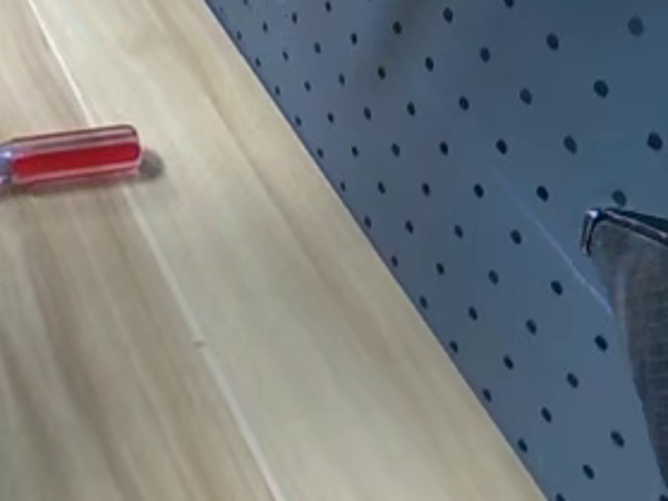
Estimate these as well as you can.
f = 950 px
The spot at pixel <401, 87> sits 40 centimetres from the camera.
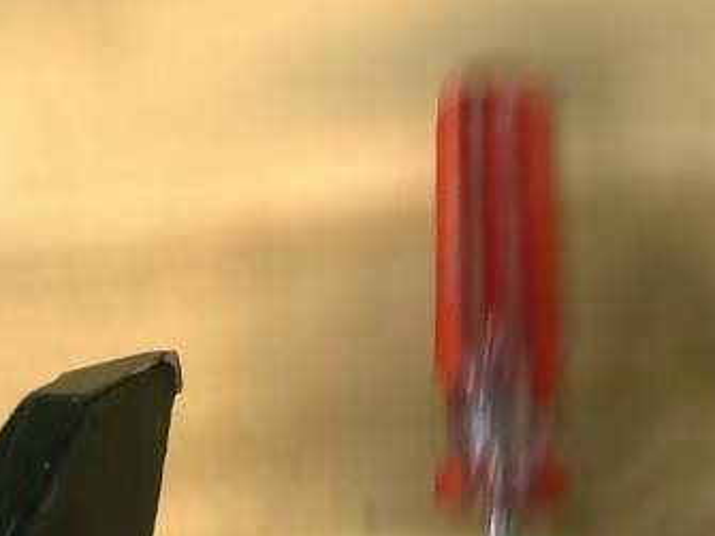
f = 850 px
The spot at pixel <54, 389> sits 8 centimetres from the camera.
